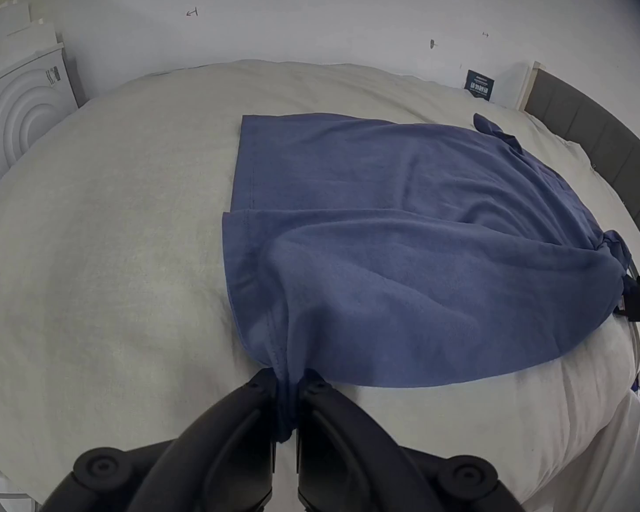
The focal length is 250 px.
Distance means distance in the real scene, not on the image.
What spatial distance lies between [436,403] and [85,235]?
0.326 m

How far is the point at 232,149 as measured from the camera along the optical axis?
0.858 feet

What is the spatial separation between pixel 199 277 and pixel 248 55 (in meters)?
1.035

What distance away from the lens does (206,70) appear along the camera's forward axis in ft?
1.999

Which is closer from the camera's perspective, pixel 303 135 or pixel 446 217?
pixel 446 217

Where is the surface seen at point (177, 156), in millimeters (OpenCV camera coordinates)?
(-166, -122, 250)

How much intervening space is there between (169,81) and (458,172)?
0.793 m

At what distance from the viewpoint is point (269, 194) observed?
213mm

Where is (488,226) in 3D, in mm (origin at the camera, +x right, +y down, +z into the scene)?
(177, -32, 224)

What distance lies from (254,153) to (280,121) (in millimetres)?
86

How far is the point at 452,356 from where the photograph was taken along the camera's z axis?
143 millimetres

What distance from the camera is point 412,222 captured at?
0.638 ft

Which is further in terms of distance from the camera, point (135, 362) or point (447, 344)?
point (447, 344)

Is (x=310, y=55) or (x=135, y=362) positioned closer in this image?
(x=135, y=362)

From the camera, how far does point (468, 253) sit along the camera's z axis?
194 millimetres

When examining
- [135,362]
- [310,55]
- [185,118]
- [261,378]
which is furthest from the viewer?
[310,55]

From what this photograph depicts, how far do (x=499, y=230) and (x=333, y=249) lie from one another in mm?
191

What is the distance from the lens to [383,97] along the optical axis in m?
0.450

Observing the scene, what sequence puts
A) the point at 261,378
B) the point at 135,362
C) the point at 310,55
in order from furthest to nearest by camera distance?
1. the point at 310,55
2. the point at 135,362
3. the point at 261,378

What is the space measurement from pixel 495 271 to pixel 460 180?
0.126 m

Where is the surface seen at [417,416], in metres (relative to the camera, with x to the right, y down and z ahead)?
(0.063, 0.096, 0.125)

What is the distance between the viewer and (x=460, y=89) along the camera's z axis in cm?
88.5

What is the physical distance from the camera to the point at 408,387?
0.135 m
